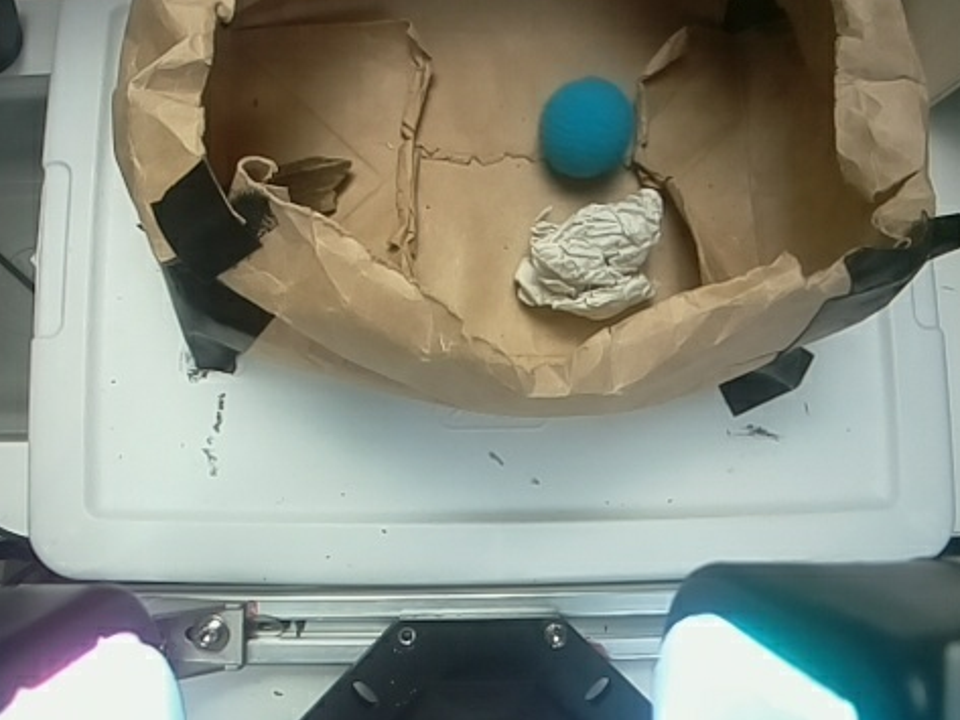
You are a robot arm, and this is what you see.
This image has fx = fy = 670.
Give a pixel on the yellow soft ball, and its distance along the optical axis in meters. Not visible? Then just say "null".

null

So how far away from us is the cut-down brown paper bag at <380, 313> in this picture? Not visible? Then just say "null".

The range from the camera to the cut-down brown paper bag at <380, 313> is 0.173 metres.

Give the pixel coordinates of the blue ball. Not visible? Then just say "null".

<587, 126>

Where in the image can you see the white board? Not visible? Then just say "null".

<484, 487>

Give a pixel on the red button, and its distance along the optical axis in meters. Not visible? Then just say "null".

null

